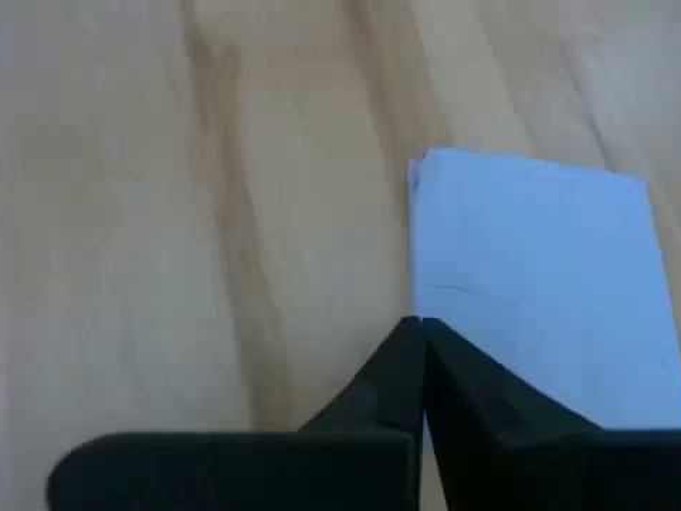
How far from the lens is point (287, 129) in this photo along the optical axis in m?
0.129

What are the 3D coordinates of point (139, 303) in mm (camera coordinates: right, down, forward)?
(-46, 11, 110)

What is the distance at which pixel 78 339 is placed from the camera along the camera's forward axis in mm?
106

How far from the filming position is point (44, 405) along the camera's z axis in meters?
0.101

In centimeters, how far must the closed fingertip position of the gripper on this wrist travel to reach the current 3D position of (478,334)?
1.7

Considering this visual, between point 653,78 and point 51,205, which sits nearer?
point 51,205

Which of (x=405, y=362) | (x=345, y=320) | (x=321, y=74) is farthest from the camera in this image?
(x=321, y=74)

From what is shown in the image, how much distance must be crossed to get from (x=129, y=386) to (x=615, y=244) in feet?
0.433

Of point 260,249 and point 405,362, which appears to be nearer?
point 405,362

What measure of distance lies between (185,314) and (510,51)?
128 mm

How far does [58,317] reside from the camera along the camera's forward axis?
0.107 m

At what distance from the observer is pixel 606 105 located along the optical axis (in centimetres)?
14.5

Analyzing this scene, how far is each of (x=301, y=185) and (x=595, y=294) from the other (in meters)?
0.086

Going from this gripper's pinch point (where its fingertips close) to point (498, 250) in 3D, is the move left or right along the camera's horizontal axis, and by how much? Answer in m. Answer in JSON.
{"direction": "right", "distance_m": 0.023}

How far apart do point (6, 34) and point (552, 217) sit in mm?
156

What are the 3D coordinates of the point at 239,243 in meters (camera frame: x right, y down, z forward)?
(-0.025, -0.003, 0.117)

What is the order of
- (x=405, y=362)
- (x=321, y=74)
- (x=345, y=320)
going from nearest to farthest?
(x=405, y=362) → (x=345, y=320) → (x=321, y=74)

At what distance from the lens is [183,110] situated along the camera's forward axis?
127 mm

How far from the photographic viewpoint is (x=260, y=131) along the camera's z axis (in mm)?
127

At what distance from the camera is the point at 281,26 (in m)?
0.140

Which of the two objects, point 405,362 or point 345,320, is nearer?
point 405,362

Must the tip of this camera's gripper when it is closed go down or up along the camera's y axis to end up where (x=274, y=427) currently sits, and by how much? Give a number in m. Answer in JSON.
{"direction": "down", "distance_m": 0.018}

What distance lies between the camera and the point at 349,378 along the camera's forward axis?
0.357 feet

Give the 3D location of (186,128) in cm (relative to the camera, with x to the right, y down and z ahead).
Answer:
(-4.0, -3.4, 12.5)

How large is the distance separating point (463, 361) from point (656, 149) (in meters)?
0.117

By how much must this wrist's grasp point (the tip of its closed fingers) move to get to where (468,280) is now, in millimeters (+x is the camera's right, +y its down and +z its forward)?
(14, -14, 11)

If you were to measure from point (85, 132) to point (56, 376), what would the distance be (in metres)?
0.060
